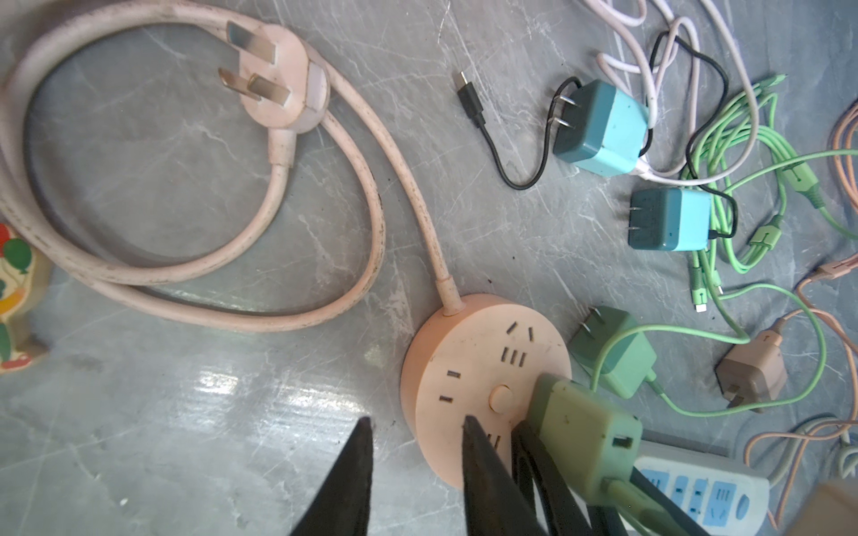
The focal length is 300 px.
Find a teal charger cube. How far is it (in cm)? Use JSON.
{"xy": [600, 142], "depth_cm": 17.8}
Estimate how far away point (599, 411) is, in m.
0.138
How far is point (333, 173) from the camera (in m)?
0.158
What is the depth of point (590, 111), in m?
0.177
